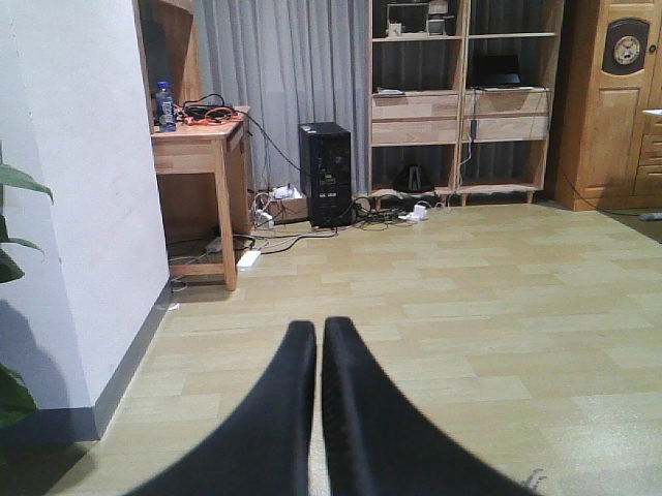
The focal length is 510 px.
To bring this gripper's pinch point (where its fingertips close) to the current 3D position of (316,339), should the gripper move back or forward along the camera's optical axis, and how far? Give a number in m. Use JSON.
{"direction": "back", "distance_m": 0.022}

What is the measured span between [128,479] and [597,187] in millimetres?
3251

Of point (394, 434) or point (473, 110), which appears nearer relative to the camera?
point (394, 434)

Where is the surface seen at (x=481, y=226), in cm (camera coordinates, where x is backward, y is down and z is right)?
(-316.6, 0.4, 99.9)

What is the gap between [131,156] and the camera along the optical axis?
6.064 ft

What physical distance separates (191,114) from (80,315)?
148.8 centimetres

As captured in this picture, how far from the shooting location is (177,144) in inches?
85.18

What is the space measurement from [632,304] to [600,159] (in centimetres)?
146.6

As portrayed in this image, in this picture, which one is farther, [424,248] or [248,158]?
[248,158]

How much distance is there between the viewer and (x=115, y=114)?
1701 mm

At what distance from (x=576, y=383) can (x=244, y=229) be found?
1769 millimetres

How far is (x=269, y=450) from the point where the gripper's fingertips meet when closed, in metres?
0.052

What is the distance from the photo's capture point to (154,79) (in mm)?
2335

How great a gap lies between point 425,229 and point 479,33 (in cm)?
145.5

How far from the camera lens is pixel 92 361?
1306 mm

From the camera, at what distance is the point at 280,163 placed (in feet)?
12.514

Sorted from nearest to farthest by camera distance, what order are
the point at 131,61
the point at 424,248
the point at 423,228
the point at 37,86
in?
the point at 37,86, the point at 131,61, the point at 424,248, the point at 423,228

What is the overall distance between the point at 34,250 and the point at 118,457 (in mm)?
544

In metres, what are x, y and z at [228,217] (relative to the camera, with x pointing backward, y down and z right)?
(-2.093, -0.036, -0.372)

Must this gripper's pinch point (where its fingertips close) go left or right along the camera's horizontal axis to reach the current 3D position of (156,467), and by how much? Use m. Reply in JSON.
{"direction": "left", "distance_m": 0.390}

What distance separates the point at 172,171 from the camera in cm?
217.5

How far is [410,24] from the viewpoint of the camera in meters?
3.330

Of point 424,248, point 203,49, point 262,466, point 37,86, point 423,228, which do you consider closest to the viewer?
point 262,466

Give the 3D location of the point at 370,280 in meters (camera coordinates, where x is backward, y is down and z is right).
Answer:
(-2.262, 0.241, 0.228)

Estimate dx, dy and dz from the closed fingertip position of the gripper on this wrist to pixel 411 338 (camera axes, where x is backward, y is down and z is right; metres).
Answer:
(-1.818, 0.394, 0.347)

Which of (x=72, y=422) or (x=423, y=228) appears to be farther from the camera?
(x=423, y=228)

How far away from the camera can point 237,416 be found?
0.080 metres
